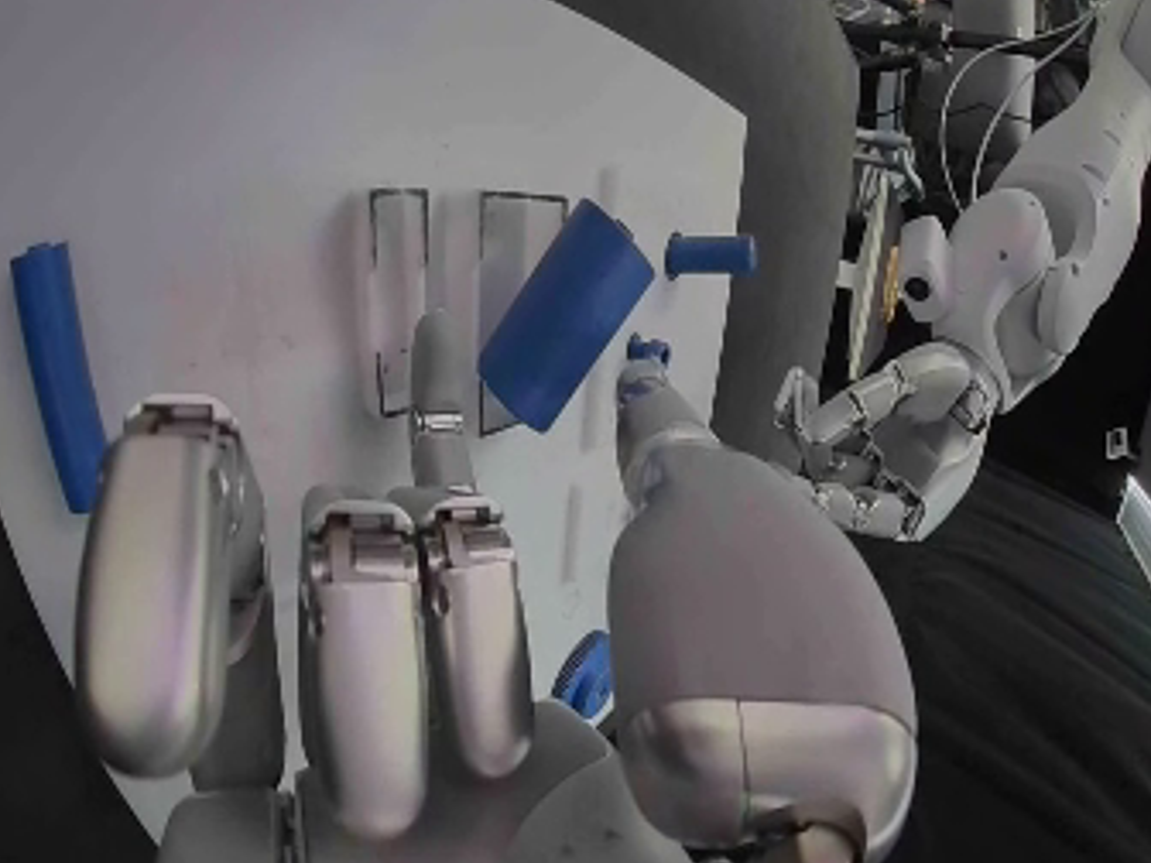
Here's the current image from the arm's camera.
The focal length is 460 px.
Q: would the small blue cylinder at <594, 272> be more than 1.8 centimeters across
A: yes
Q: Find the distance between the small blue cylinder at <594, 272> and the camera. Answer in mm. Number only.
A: 134
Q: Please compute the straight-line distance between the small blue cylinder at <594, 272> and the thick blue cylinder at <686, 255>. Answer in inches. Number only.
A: 4.3
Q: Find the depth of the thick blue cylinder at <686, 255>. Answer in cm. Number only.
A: 21.9
